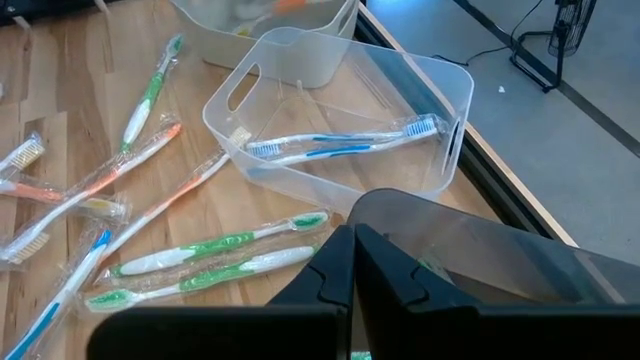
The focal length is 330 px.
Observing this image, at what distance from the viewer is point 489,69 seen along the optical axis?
1645 millimetres

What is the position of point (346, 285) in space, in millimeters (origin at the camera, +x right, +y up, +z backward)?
(4, -21, -64)

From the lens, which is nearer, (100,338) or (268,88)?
(100,338)

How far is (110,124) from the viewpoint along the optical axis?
1.167ft

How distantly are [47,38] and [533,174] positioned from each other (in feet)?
4.916

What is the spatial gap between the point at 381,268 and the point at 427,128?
0.834ft

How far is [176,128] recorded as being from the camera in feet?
1.146

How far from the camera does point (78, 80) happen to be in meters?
0.397

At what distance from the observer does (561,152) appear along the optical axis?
1.354 m

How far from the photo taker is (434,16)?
191.6 cm

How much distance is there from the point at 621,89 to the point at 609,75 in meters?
0.101

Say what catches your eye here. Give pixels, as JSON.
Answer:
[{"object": "clear bin", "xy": [439, 85]}]

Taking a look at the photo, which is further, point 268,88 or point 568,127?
point 568,127

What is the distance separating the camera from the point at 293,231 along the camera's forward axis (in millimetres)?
282

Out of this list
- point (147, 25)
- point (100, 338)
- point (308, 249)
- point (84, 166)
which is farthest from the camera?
point (147, 25)

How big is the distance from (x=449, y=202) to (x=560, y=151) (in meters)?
1.383

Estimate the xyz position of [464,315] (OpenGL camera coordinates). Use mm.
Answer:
(16, -16, -38)

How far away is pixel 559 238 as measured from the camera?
10.43 inches
